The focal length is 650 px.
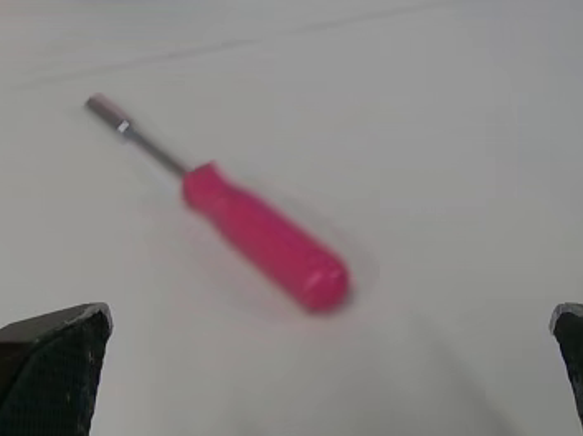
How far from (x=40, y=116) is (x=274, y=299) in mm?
161

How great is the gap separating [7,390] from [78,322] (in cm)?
2.2

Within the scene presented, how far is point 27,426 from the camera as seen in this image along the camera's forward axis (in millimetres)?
68

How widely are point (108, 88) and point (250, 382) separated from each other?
192 millimetres

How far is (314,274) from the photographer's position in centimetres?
23.0

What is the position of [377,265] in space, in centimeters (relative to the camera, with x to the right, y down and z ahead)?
(3.4, 1.8, 25.3)

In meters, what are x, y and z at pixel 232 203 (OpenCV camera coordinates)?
(-0.023, -0.005, 0.255)

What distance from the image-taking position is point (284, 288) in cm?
23.6

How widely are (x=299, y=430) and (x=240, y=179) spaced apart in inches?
4.89

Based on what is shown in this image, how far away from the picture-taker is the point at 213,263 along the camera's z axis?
0.249 metres

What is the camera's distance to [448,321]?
234 millimetres

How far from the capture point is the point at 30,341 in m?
0.074

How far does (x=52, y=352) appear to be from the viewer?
7.6 cm

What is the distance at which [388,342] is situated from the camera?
0.225m

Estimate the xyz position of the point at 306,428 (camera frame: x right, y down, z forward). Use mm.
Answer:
(5, 65, 198)

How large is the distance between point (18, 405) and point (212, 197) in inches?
7.73

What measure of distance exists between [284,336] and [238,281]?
0.030m

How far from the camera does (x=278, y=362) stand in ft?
0.711
